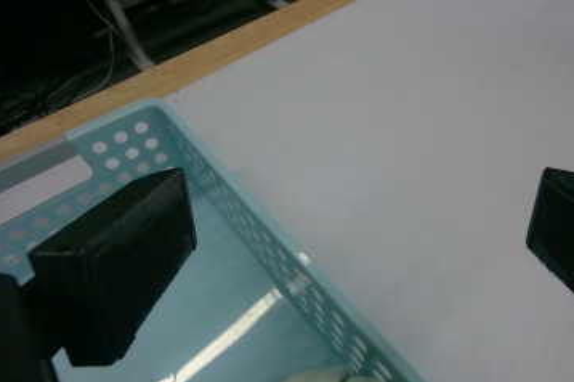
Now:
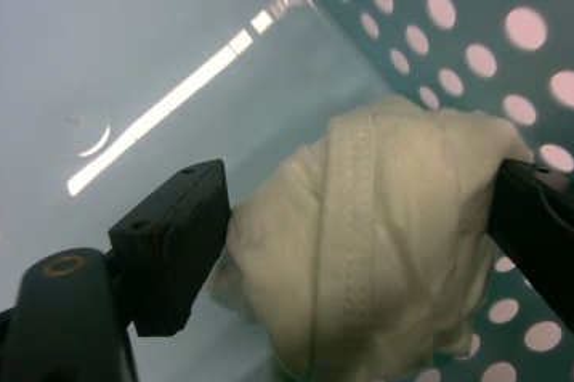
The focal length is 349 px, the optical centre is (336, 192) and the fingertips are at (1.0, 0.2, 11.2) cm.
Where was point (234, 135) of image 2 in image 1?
out of view
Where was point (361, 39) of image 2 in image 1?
[319, 332]
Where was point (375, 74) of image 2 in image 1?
[331, 352]
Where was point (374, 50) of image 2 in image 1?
[326, 339]
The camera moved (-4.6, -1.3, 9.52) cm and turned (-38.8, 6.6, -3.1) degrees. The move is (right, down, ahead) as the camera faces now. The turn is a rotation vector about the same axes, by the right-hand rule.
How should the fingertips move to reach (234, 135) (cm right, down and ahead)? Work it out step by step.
In image 1: out of view, so can't triangulate
Estimated depth: about 13.2 cm
Right of the camera = (x - centre x) * depth / focal length = (234 - 336) * 13.2 / 349 = -3.9 cm
Down from the camera = (y - centre y) * depth / focal length = (135 - 192) * 13.2 / 349 = -2.2 cm
Offset = (right, down, depth) - fingertips = (-3.9, -2.2, 13.2) - (1.0, 0.2, 11.2) = (-4.9, -2.4, 2.0) cm
Is that point where the fingertips would close? no
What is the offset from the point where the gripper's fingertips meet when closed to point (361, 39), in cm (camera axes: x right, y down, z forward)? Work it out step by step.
In image 1: (319, 332)
Lens distortion: small
Without the rotation = (319, 332) rotated by (38.8, -6.6, 3.1) degrees = (277, 83)
Shift in x = 277 - 361 = -84 px
Pixels from centre = 277 - 336 = -59 px
Depth = (focal length * move right - pixels from centre * move ahead) / shift = (349 * (-4.6) - (-59) * 9.52) / (-84) = (-1605.4 - (-561.68)) / (-84) = -1043.72 / (-84) = 12.4 cm
Right of the camera = (x - centre x) * depth / focal length = (361 - 336) * 12.4 / 349 = 0.9 cm
Down from the camera = (y - centre y) * depth / focal length = (39 - 192) * 12.4 / 349 = -5.4 cm
Offset = (right, down, depth) - fingertips = (0.9, -5.4, 12.4) - (1.0, 0.2, 11.2) = (-0.1, -5.6, 1.2) cm
Is that point where the fingertips would close? no
